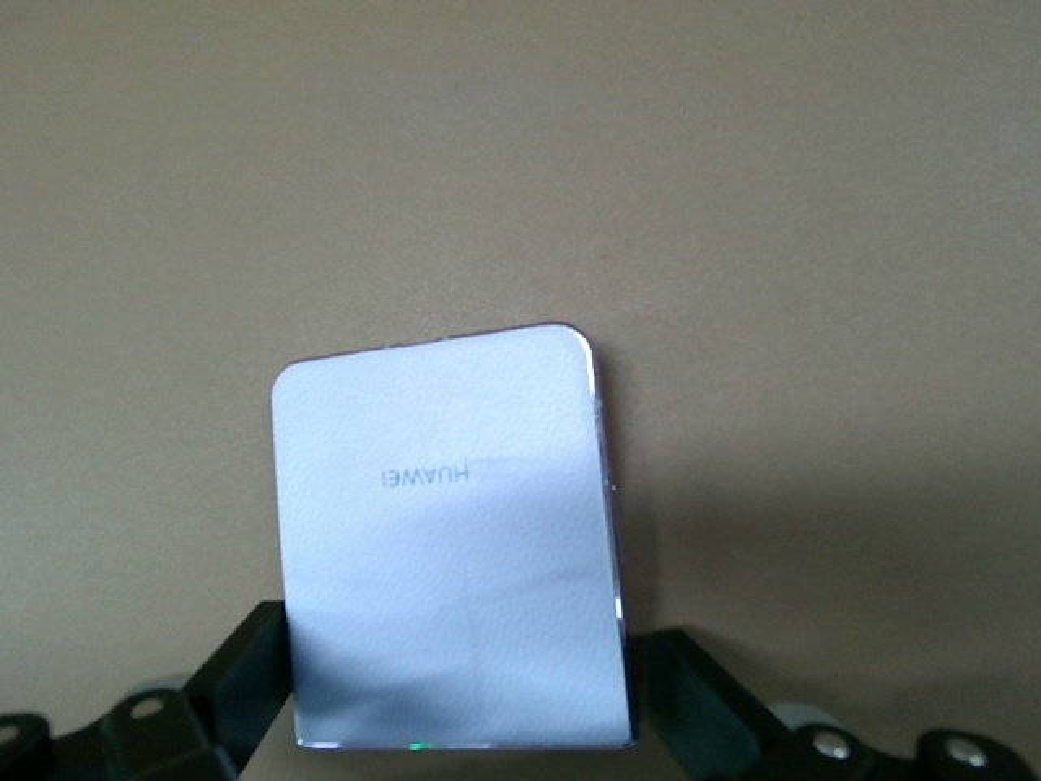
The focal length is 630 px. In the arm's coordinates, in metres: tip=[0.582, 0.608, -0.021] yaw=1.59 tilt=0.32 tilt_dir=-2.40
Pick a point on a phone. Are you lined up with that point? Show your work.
Phone: pixel (451, 537)
Spot straight below the gripper: (483, 622)
Error right in the picture ≈ 0.003 m
Error up in the picture ≈ 0.025 m
Picture right, in the arm's axes = (cos(yaw), sin(yaw)) = (cos(1.59), sin(1.59)) = (-0.019, 1.000)
Picture up, in the arm's axes = (-sin(yaw), cos(yaw)) = (-1.000, -0.019)
Move = error right × picture right + error up × picture up = 0.003 × (-0.019, 1.000) + 0.025 × (-1.000, -0.019) = (-0.025, 0.003) m
Goal = tip + move = (0.582, 0.608) + (-0.025, 0.003) = (0.557, 0.611) m
Length of the move = √((-0.025)² + 0.003²) = 0.025 m
Lined up (within 0.02 m)? 0.025 ≥ 0.02, so no
